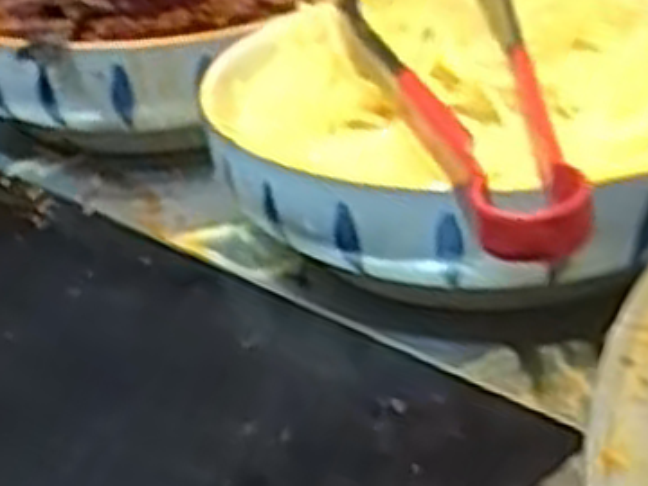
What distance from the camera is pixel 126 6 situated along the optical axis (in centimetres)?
69.8

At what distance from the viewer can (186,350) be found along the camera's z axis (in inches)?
17.77

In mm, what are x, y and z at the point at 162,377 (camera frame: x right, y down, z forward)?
(-52, 43, 437)

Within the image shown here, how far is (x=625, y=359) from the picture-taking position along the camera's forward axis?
36.9 cm

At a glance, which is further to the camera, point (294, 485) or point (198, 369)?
point (198, 369)

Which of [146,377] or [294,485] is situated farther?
[146,377]

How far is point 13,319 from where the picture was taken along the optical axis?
0.48 metres

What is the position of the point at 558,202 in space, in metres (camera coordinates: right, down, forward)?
(0.069, -0.012, 0.394)

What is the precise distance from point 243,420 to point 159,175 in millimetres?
251

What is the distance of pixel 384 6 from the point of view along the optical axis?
1.966ft

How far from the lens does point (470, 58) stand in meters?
0.55

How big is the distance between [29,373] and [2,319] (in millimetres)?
39

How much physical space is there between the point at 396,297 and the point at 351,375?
0.08 meters

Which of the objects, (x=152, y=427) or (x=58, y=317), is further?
(x=58, y=317)

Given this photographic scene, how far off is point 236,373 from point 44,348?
7.1 cm

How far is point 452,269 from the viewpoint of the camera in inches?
18.67

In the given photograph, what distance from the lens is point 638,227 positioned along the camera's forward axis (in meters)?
0.47

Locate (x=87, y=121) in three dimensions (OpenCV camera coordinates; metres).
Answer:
(-0.109, -0.056, 0.632)

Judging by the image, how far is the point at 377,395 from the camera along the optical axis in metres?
0.42

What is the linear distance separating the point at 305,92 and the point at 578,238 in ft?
0.68

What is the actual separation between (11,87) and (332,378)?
265mm
